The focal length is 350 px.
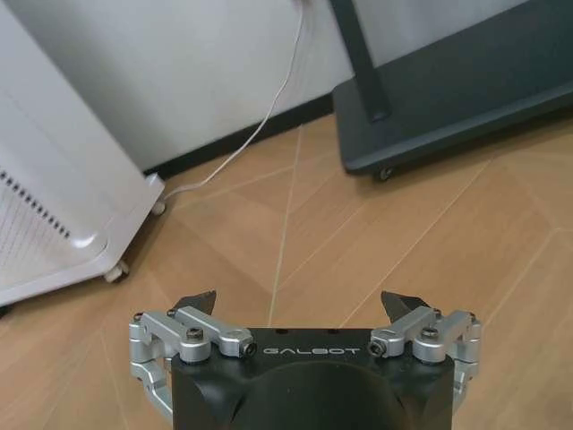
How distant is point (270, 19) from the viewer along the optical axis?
2.919 ft

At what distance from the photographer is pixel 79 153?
767mm

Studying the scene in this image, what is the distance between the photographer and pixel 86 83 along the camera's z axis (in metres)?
1.053

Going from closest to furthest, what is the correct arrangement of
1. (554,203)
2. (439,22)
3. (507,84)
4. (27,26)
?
1. (554,203)
2. (507,84)
3. (439,22)
4. (27,26)

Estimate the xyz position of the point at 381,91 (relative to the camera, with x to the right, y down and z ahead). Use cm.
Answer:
(18.3, -23.2, 64.3)

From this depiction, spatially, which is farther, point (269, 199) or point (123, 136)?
point (123, 136)

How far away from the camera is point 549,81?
531 millimetres

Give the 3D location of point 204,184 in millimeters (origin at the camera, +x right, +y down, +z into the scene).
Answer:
(-230, -98, 1043)

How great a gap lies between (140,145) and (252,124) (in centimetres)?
39.9

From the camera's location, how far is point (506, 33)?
709mm

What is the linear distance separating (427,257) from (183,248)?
53.9 cm

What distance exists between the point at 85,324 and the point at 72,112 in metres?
0.474

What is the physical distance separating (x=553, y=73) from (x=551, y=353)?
0.437 m

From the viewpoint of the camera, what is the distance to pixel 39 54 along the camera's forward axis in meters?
0.746

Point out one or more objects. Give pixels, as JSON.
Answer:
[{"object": "white cable", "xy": [264, 123]}]

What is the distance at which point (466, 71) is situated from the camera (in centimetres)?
66.9

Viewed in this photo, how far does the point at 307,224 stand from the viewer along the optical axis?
0.678 m

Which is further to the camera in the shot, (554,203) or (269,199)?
(269,199)
